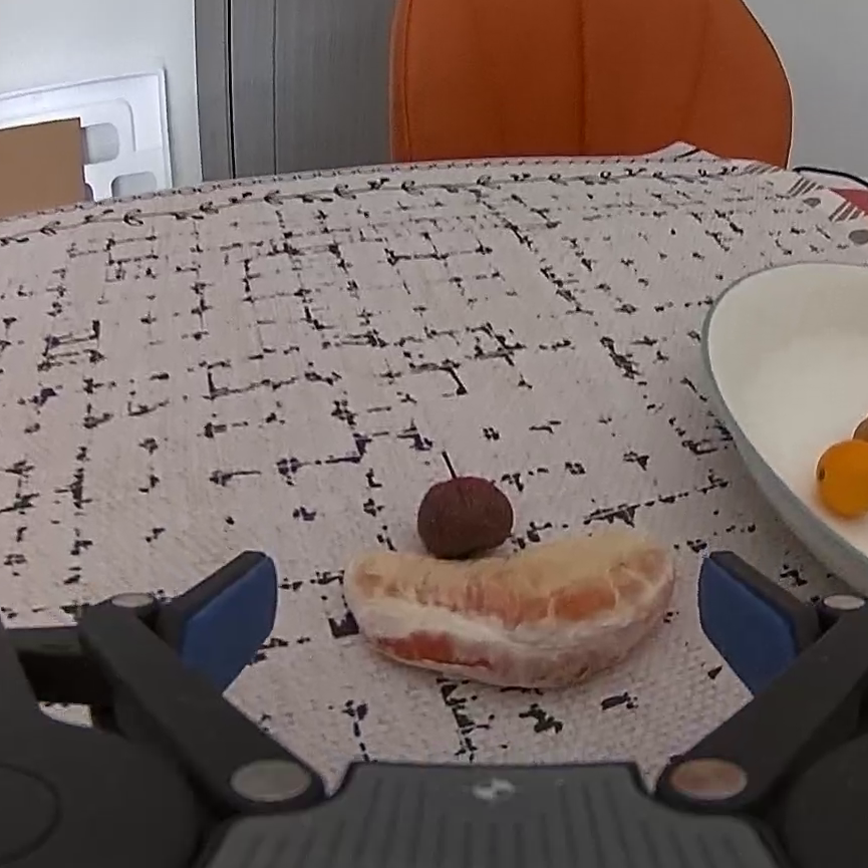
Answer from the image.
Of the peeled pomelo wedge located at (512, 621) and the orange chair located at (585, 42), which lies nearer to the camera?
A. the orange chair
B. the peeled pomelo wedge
B.
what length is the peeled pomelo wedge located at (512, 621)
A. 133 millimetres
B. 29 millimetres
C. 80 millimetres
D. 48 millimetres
C.
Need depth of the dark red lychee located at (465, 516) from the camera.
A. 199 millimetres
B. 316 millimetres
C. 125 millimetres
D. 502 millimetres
A.
